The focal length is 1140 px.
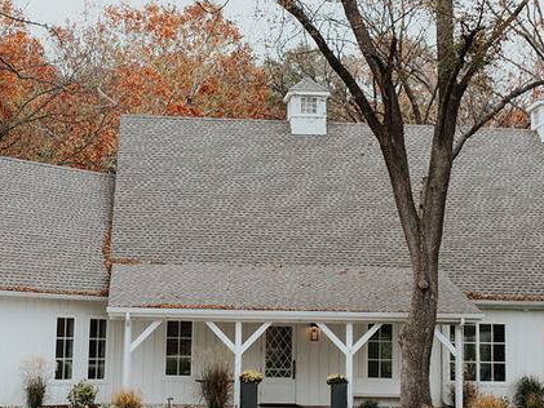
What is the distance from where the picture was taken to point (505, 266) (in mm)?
27248

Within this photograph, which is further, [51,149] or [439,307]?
[51,149]

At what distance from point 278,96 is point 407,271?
18.0m

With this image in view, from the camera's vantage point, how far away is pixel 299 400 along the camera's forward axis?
1009 inches

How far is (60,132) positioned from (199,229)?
1280cm

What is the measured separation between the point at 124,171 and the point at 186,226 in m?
2.59

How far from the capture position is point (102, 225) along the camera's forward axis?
2728 cm

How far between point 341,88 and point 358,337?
17.4 metres

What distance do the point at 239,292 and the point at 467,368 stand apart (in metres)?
5.77

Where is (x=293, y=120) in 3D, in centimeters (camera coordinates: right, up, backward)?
(60, 226, -3092)

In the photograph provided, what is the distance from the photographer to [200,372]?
2496cm

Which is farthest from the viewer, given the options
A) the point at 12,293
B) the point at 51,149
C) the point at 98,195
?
the point at 51,149

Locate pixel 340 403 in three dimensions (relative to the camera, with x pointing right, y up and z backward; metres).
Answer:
(1.41, -4.09, -23.89)

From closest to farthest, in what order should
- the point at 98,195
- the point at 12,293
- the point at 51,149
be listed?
the point at 12,293, the point at 98,195, the point at 51,149

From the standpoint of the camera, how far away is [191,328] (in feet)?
82.8

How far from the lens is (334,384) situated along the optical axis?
943 inches

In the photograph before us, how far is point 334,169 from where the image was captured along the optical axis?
29676 millimetres

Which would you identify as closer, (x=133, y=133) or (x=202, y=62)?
(x=133, y=133)

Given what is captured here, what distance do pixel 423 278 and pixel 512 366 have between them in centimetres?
519

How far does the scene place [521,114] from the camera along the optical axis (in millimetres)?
42772

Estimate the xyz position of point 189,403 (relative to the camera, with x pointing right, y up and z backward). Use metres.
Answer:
(-1.77, -4.26, -24.87)

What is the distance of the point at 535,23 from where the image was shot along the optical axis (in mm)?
39625

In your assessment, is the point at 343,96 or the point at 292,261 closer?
the point at 292,261
